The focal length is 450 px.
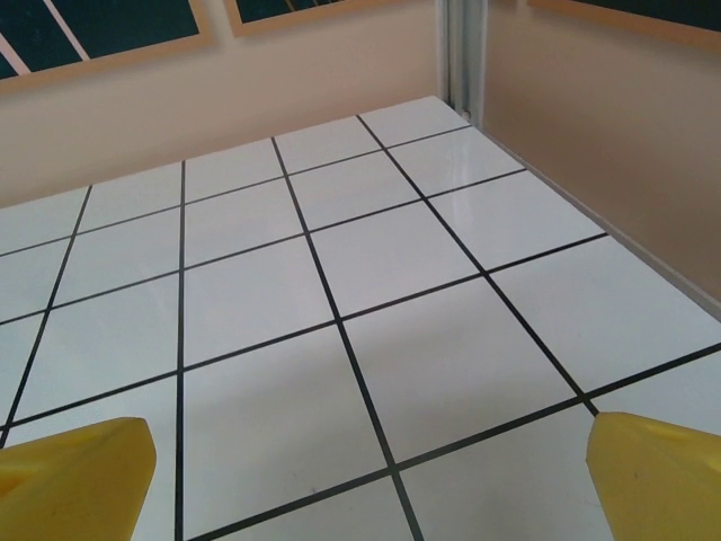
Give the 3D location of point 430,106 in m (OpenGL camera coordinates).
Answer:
(0.079, 0.190, -0.499)

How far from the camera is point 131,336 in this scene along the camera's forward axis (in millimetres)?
293

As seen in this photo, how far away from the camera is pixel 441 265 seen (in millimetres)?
302

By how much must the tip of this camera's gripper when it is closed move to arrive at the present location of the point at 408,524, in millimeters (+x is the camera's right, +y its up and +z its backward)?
(18, -71, -93)

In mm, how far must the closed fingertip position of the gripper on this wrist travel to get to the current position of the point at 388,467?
125

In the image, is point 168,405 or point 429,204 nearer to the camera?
point 168,405

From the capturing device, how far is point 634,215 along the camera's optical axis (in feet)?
1.14

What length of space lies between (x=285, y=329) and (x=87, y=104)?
0.34 metres

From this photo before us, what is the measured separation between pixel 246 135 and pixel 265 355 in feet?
1.06

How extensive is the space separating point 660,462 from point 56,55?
52.7 cm

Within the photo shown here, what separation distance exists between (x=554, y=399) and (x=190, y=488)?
0.595 ft

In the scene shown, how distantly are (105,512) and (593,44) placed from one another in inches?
16.30

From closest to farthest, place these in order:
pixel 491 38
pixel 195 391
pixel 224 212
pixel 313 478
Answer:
pixel 313 478, pixel 195 391, pixel 224 212, pixel 491 38

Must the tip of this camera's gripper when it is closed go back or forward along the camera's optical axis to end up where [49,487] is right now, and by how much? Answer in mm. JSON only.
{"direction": "back", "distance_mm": 28}

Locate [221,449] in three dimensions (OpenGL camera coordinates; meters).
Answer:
(-0.070, -0.088, -0.224)

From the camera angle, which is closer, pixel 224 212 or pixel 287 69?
pixel 224 212

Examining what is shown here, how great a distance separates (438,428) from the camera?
21.6 centimetres

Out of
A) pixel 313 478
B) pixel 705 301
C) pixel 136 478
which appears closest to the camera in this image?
pixel 136 478

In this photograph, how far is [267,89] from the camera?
0.48 m

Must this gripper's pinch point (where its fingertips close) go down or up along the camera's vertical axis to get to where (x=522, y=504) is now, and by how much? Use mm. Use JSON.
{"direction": "down", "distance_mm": 62}

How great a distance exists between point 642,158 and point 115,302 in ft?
1.32

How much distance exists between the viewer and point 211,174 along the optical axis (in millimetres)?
450

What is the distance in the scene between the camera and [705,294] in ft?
0.96

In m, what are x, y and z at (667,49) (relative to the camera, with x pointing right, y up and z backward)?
(0.201, 0.148, -0.288)

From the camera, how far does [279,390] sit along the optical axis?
9.66 inches

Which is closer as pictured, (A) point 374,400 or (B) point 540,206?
(A) point 374,400

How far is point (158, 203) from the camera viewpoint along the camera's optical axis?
422 millimetres
